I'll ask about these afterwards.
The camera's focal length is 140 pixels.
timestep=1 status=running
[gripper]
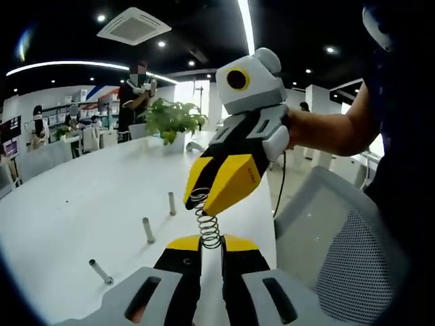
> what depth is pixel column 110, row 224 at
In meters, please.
0.25 m
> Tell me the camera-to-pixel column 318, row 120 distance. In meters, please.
0.17 m
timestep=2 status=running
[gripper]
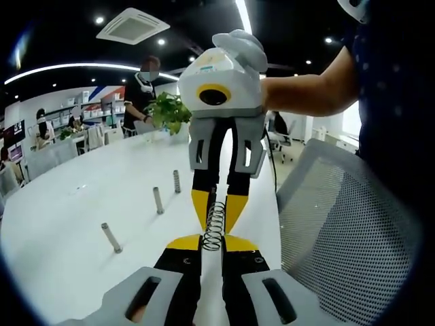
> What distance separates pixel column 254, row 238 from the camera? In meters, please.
0.21 m
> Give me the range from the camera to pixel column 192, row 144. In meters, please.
0.16 m
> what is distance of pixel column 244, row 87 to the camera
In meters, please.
0.10 m
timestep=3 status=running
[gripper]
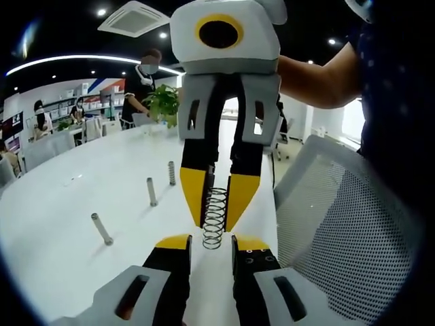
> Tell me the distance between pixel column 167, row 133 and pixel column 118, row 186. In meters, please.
0.68 m
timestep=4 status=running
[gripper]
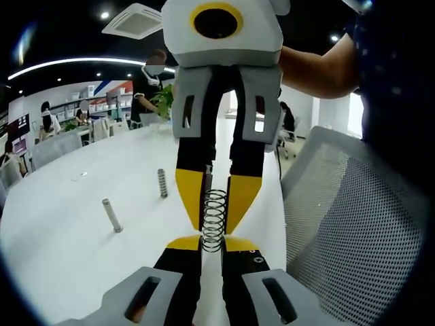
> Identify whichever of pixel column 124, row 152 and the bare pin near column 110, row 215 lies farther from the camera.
pixel column 124, row 152
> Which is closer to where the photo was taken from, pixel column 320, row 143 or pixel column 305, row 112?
pixel column 320, row 143
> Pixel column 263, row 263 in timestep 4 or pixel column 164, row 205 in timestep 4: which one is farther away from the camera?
pixel column 164, row 205 in timestep 4
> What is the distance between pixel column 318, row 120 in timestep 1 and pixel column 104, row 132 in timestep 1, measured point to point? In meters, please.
3.28 m
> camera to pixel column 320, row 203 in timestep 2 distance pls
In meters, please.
0.21 m
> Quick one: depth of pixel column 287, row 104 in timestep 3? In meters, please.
4.06 m
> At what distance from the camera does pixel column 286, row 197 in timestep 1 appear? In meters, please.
1.96 m
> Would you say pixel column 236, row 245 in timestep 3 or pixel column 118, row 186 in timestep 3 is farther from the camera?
pixel column 118, row 186 in timestep 3
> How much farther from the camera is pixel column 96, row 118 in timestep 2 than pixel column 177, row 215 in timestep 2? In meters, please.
2.90 m
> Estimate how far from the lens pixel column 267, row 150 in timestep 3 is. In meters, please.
0.10 m
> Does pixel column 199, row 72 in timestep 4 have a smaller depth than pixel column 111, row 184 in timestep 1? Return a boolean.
true
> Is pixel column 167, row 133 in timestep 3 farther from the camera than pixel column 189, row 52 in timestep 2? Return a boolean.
false
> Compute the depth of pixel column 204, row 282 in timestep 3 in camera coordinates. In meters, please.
0.13 m
